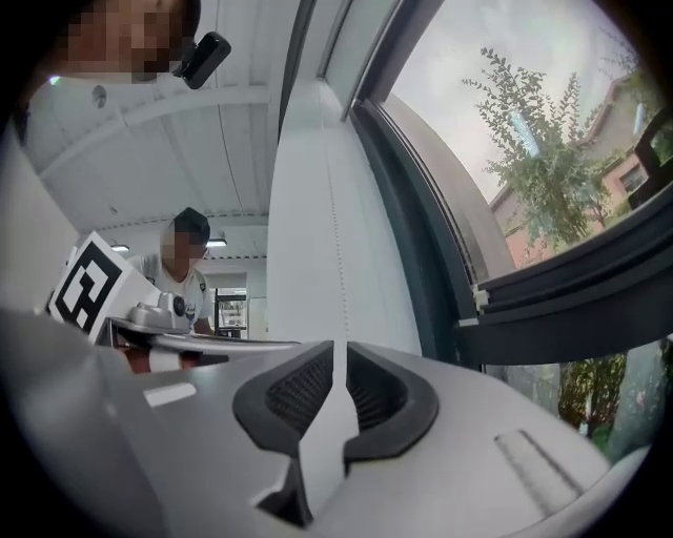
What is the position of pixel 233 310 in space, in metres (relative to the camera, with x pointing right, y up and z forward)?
(-2.637, -1.145, 3.498)

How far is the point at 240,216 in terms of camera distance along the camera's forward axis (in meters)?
2.363

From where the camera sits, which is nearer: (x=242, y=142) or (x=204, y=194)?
(x=242, y=142)

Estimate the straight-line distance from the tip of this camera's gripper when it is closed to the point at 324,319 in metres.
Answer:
0.106

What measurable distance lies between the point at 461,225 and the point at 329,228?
0.725 ft

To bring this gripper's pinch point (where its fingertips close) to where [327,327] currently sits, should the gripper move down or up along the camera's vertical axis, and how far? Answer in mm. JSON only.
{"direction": "down", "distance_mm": 32}

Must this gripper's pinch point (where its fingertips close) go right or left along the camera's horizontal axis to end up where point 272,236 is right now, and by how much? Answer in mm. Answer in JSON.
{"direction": "left", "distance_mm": 90}

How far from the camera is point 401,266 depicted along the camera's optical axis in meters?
0.274

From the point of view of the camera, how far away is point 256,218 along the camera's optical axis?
2.427 meters

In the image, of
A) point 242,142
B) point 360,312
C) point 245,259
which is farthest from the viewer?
point 245,259

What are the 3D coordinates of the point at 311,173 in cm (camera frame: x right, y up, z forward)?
(-5.3, 18.2, 28.8)

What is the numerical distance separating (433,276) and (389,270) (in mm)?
77

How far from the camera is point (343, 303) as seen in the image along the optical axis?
22.4 centimetres

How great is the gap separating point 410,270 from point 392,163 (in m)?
0.261

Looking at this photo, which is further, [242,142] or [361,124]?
[242,142]

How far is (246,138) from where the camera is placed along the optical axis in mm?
1230

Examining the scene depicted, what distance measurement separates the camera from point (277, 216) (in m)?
0.234

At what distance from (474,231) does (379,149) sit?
0.302m

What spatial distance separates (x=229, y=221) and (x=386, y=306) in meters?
2.918

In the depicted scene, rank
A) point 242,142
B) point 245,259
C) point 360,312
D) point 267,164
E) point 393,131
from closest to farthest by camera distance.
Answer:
1. point 360,312
2. point 393,131
3. point 242,142
4. point 267,164
5. point 245,259

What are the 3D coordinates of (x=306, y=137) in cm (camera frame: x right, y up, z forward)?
(-8.0, 32.3, 33.1)

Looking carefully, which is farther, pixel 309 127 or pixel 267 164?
pixel 267 164

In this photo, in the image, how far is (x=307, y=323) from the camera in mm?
202

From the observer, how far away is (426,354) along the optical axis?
0.218 meters

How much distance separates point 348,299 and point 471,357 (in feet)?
0.718

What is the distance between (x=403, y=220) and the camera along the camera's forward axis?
0.909ft

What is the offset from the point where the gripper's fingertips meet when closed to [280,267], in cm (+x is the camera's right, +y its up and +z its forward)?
(-7.4, 5.0, 10.7)
